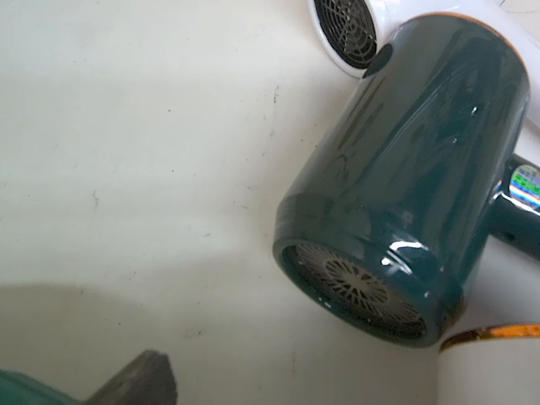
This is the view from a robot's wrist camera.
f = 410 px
Does pixel (12, 220) lie beyond 400 mm of the camera? No.
How far is pixel (521, 76) located from pixel (373, 123)? The Euclidean distance from pixel (521, 76) to pixel (373, 123) measures 66 mm.
Estimate the distance from the camera to pixel (521, 76). From the lens, pixel (521, 76) is about 138 mm away.
please estimate depth for pixel (379, 143) From where the picture was taken, pixel (379, 143) is about 124 mm away.
How much more distant than pixel (373, 123) is pixel (108, 1)? Along the optical axis, pixel (108, 1) is offset behind pixel (373, 123) by 150 mm.
